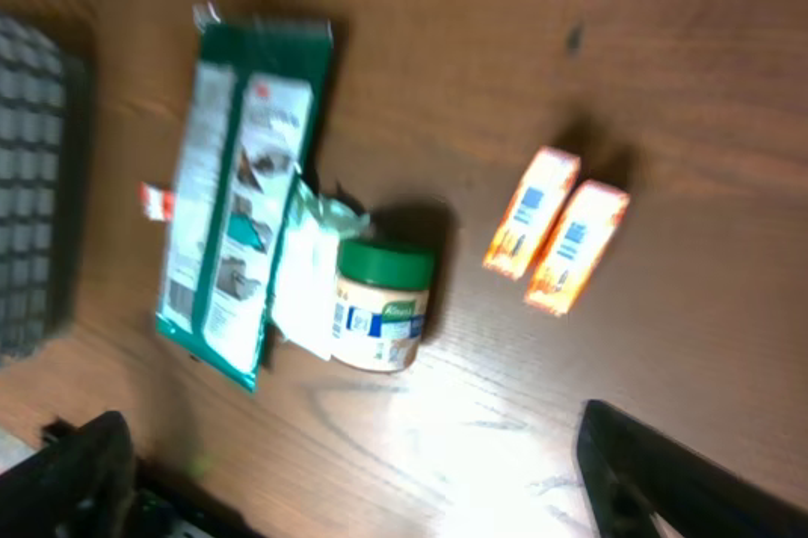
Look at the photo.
**Question:** From the gripper's fingertips, which is farther away: the wipes packet at 263,59 or the jar?
A: the wipes packet B: the jar
**Answer:** A

**Question:** Horizontally, does moving the gripper right lead away from the small red packet at 592,216?
A: No B: Yes
**Answer:** A

**Question:** moving the gripper 0.09 meters forward: do the fingertips end up short of the small red packet at 592,216?
A: Yes B: No
**Answer:** A

**Question:** vertically in the picture, does the wipes packet at 263,59 go down or up to reach the small red packet at 592,216?
A: up B: down
**Answer:** B

